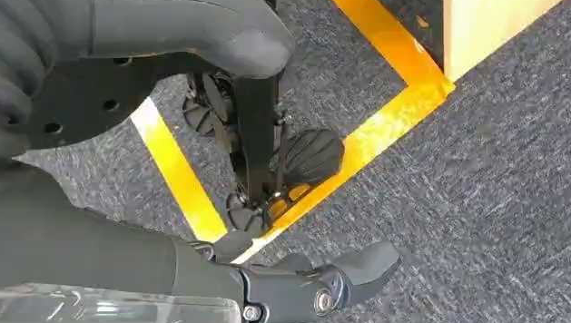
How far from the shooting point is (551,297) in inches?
22.81

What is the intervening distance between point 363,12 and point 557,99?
0.387 metres

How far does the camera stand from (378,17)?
77.4cm

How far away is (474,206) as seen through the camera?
25.18 inches

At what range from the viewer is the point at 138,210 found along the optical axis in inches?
32.04

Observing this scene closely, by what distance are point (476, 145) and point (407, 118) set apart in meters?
0.126

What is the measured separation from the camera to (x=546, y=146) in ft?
2.073

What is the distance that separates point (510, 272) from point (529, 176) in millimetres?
159

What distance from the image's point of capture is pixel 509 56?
2.234ft

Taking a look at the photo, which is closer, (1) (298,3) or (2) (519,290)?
(2) (519,290)

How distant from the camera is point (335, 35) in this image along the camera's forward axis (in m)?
0.792

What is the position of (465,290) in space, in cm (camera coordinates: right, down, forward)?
(28.4, 20.5, 61.4)

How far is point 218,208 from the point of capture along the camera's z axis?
768 millimetres

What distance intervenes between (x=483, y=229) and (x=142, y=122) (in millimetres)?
706

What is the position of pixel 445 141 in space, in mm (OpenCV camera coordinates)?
(279, -34, 677)

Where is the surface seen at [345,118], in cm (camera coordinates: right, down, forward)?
(11.4, -8.2, 74.3)

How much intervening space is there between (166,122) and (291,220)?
1.165 feet

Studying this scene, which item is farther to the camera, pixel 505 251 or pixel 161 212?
pixel 161 212

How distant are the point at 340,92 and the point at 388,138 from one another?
0.130 metres

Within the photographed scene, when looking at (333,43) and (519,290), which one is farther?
(333,43)

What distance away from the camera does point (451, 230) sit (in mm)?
641
